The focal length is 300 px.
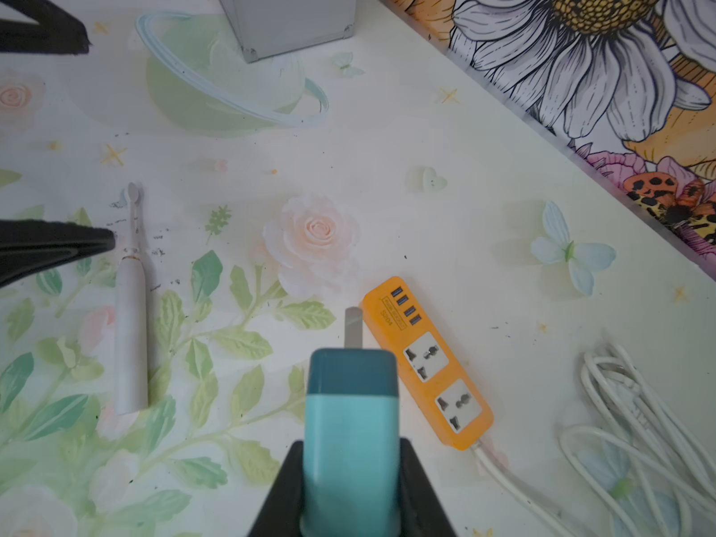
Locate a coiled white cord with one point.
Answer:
[643,418]

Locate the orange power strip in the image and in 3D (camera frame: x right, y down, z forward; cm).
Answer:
(429, 367), at (6.7, 8.8, 28.6)

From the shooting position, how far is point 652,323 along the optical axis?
14.65 inches

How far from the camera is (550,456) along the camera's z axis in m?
0.306

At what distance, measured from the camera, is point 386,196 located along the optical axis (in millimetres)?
374

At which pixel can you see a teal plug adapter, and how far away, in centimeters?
(351, 405), 8.6 centimeters

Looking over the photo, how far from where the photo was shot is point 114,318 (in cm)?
28.6

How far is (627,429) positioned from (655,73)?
36.8cm

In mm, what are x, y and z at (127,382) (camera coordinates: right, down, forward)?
(-202, 93, 254)

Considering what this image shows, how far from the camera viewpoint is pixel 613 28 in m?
0.358

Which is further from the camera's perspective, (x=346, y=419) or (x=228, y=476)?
(x=228, y=476)

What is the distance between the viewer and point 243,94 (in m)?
0.390

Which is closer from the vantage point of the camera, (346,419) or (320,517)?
(320,517)

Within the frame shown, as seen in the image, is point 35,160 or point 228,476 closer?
point 228,476

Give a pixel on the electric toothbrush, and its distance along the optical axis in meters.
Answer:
[132, 325], 0.270 meters

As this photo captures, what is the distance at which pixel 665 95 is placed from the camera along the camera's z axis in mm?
364

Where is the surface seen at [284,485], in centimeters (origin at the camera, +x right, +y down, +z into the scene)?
(-1.9, 5.3, 7.7)

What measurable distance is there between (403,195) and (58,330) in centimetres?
38.3

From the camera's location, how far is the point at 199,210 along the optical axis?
13.12 inches

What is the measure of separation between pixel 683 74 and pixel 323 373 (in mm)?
496

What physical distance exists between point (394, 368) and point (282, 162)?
0.328 m
